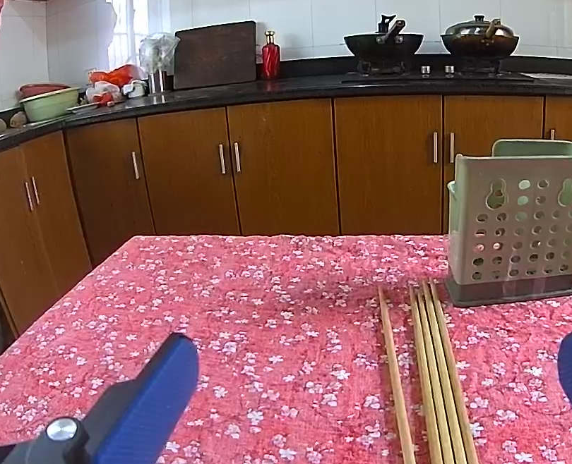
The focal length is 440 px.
Quick check: how far is the red cloth @ (x=255, y=391) from the holder @ (x=522, y=229)?
Answer: 10.4 inches
Quick check: how far is the spot at pixel (x=470, y=132) from the spot at pixel (x=457, y=336)?
Answer: 49.1 inches
Quick check: how far is the spot at pixel (x=563, y=89) from the spot at pixel (x=538, y=41)?
Answer: 24.9 inches
Quick check: how far is the spot at pixel (x=104, y=290) from the spot at pixel (x=401, y=176)?
Answer: 48.3 inches
Does the camera see the holder @ (x=522, y=229) at a greater distance than the spot at pixel (x=538, y=41)?
Answer: no
distance camera the spot at pixel (x=563, y=89)
Answer: 49.6 inches
Guess how far the red cloth @ (x=255, y=391) is from the lens.
Answer: 12.2 inches
Find the depth of the spot at pixel (x=457, y=336).
Answer: 13.3 inches
